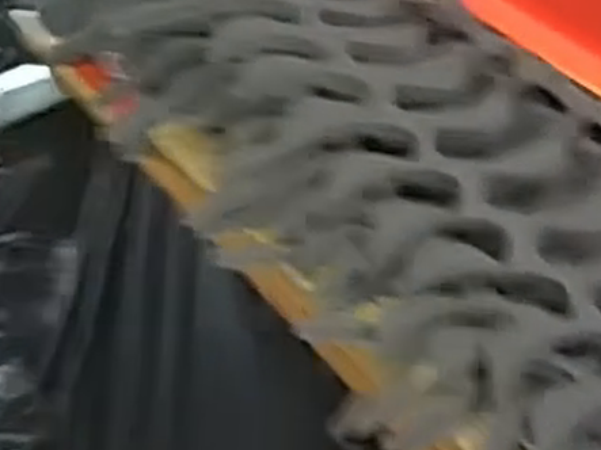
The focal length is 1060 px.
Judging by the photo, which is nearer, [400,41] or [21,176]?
[400,41]

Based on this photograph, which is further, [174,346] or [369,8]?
[174,346]

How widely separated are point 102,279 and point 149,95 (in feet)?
1.503

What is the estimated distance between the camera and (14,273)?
4.482 feet

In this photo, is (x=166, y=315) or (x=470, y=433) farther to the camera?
(x=166, y=315)

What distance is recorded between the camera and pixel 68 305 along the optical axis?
4.261 feet

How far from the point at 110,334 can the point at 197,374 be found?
0.448 ft

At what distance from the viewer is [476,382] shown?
599mm

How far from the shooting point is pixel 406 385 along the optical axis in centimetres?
64.7

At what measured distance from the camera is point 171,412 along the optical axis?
1.418 m

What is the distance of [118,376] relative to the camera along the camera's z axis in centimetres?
136.9

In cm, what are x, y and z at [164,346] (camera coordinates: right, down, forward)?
(-17.4, 15.7, 137.7)

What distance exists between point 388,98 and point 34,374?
74.4cm

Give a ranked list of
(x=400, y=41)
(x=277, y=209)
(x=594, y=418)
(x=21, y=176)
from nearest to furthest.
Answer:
(x=594, y=418)
(x=277, y=209)
(x=400, y=41)
(x=21, y=176)

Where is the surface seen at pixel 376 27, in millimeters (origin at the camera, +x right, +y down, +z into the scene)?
(59, -151, 817)

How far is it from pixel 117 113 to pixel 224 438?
687mm

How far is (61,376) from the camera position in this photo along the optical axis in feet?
4.373

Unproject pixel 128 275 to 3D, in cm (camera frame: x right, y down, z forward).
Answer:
(-21.1, 6.3, 132.2)

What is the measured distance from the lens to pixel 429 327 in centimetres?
64.4

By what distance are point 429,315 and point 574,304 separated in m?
0.089

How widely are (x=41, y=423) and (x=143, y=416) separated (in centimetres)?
12.9

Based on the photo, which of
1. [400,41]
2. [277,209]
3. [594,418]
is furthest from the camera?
[400,41]

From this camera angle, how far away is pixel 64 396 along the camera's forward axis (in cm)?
134.7
